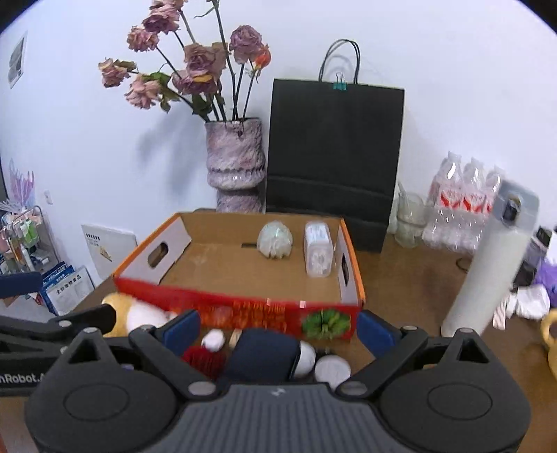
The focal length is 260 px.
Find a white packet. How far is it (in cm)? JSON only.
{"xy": [317, 253], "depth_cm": 39.9}
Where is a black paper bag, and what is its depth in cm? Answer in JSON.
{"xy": [332, 153], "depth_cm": 43.9}
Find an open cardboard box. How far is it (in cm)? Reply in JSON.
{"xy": [243, 275], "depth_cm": 41.9}
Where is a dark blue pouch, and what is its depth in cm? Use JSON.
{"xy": [261, 355], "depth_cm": 23.9}
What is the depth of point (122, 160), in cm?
71.3
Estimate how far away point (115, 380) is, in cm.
5.1
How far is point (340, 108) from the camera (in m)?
0.40
